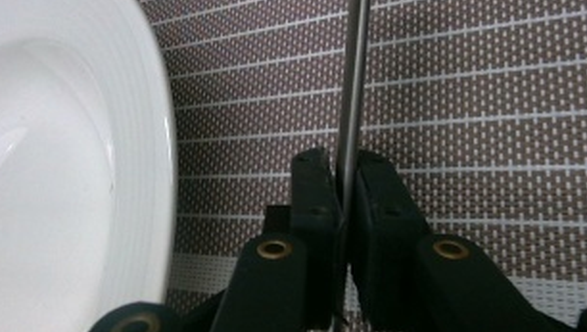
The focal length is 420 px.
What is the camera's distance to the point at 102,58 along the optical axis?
12.9 centimetres

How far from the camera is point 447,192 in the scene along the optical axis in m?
0.103

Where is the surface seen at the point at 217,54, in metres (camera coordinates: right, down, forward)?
(-0.027, -0.040, 0.149)

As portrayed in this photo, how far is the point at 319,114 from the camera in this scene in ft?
0.410

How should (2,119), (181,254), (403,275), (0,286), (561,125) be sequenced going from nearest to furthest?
(403,275) → (561,125) → (181,254) → (0,286) → (2,119)

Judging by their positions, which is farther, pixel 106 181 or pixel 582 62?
pixel 106 181

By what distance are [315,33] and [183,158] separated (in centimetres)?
6.1

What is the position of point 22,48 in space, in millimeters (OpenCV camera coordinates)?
(-106, -46, 163)

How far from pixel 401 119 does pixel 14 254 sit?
0.499ft

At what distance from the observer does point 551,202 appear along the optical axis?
0.093 m

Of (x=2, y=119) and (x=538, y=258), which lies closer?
(x=538, y=258)

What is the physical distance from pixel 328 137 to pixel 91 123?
0.091 meters

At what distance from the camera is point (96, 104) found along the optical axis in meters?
0.145

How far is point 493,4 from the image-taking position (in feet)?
0.357

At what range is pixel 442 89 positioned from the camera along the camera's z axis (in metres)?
0.110

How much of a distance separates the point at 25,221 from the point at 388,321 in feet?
0.489

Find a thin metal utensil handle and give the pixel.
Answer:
(355, 48)

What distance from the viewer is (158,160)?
102mm
